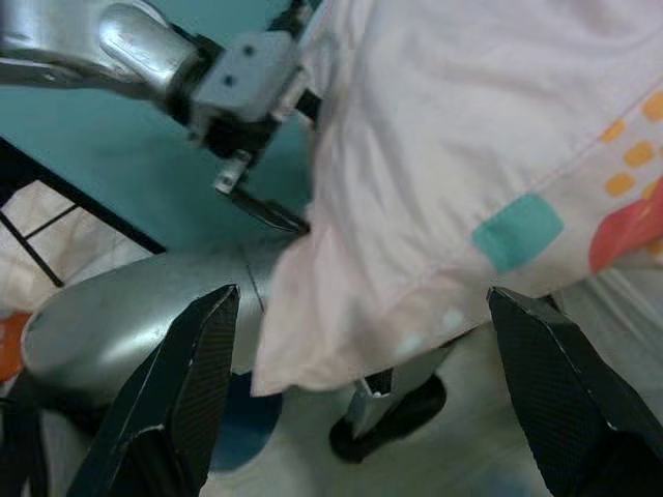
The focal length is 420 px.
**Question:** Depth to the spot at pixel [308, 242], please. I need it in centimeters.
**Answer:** roughly 24.9 cm

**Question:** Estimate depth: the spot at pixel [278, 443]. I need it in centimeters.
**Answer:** roughly 78.4 cm

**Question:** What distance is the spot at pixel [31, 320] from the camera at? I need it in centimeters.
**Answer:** roughly 28.4 cm

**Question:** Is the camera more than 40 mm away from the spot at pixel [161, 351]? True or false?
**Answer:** true

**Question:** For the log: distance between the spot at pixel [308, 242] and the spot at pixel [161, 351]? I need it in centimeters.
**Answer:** roughly 17.0 cm

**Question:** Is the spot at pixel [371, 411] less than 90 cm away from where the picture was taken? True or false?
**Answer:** true

